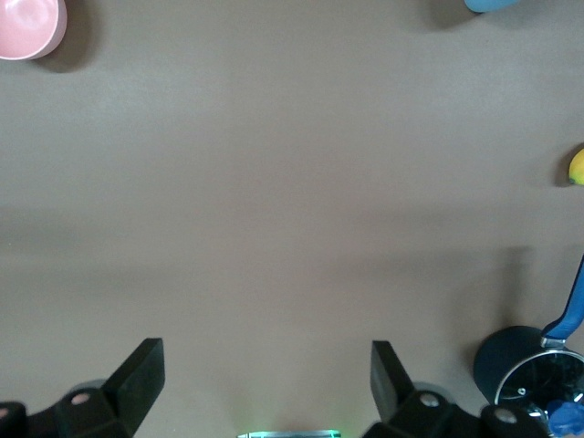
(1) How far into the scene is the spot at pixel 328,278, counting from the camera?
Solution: 59.0 centimetres
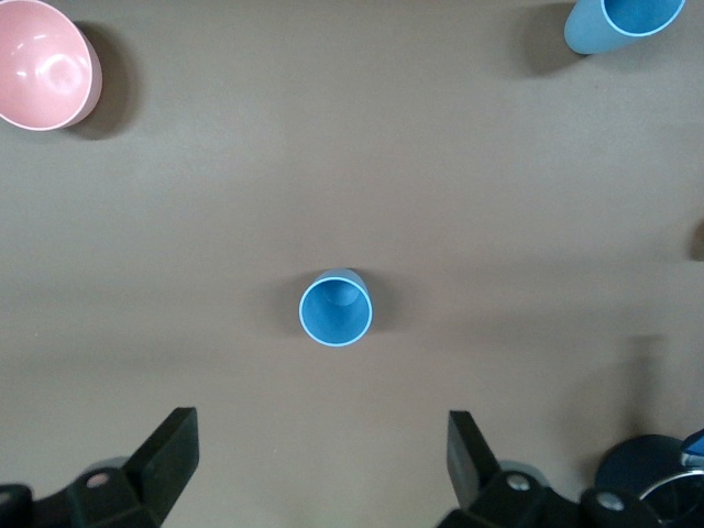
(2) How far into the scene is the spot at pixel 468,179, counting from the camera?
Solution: 52.7 centimetres
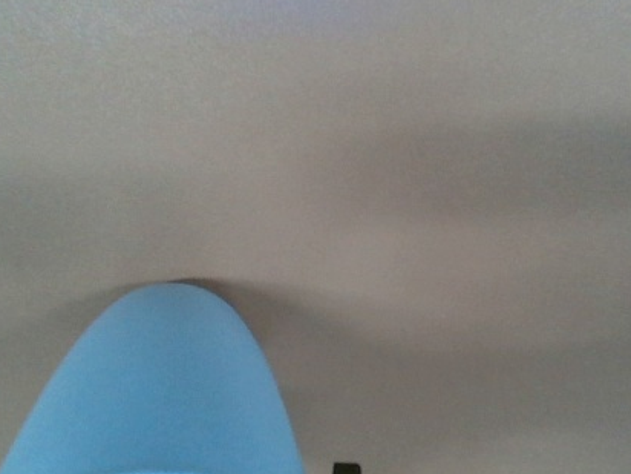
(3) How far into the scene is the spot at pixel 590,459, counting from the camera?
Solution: 22.9 centimetres
